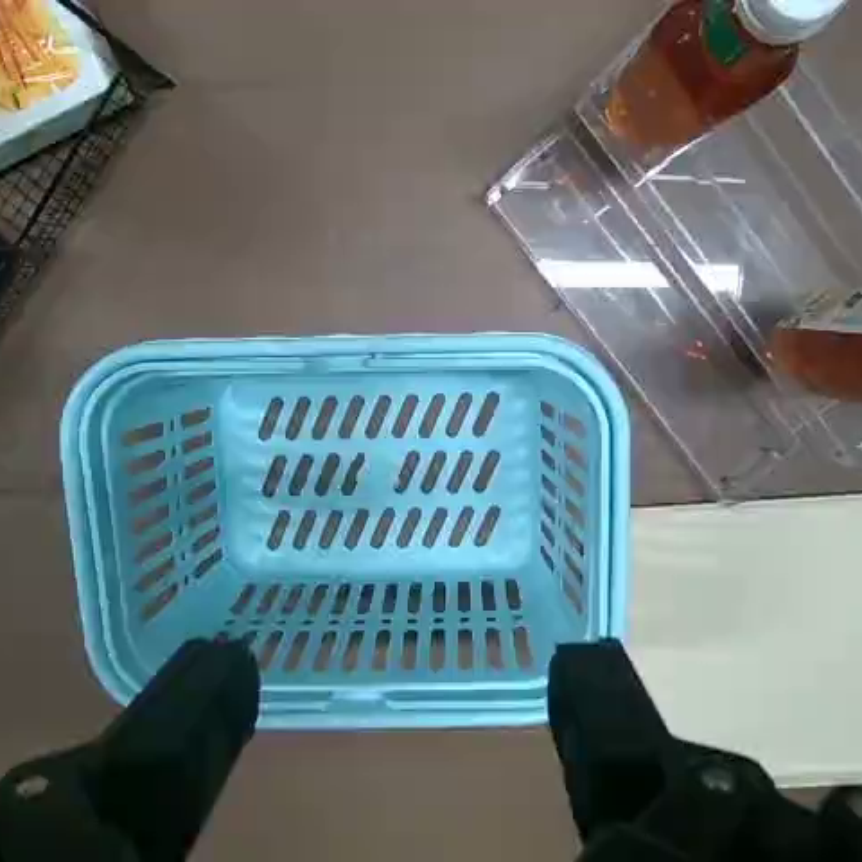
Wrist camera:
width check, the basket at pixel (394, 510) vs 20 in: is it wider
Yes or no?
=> No.
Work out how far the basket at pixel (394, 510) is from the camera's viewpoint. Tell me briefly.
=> The camera is separated from the basket at pixel (394, 510) by 0.581 m.
